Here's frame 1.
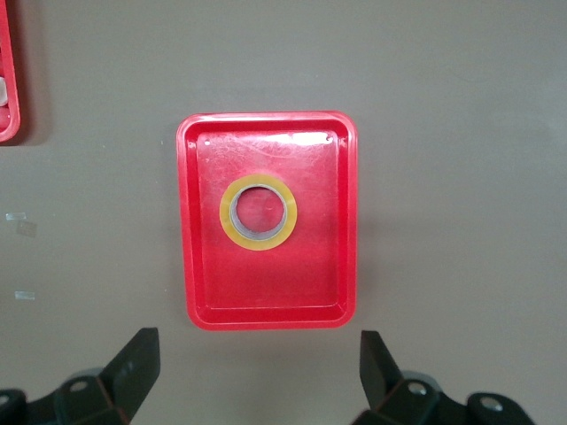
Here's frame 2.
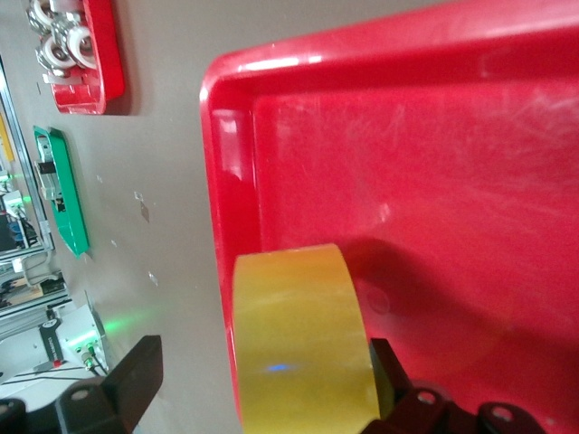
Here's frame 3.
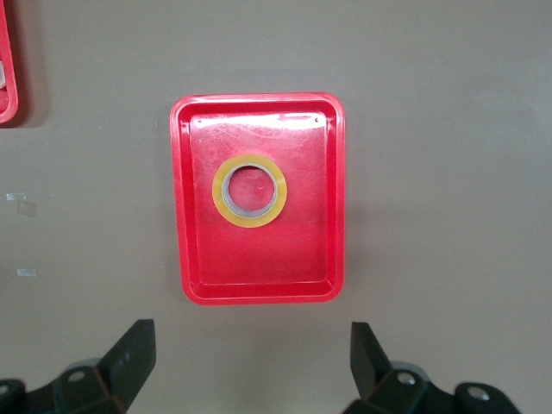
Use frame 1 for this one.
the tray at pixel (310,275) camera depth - 558 millimeters
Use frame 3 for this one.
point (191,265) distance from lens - 546 millimeters
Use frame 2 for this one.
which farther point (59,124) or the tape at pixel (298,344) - point (59,124)
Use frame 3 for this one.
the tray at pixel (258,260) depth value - 567 millimeters
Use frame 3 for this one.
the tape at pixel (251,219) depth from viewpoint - 504 millimeters
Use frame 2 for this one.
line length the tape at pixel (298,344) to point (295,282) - 28 millimeters
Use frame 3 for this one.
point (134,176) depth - 544 millimeters
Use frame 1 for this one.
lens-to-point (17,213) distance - 541 millimeters
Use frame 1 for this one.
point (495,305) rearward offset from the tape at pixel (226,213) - 77 millimeters
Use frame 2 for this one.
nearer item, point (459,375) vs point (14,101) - point (459,375)
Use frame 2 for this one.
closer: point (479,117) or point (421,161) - point (479,117)
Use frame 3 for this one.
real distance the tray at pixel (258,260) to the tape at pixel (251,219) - 95 millimeters
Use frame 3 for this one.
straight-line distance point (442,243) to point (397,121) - 221 millimeters
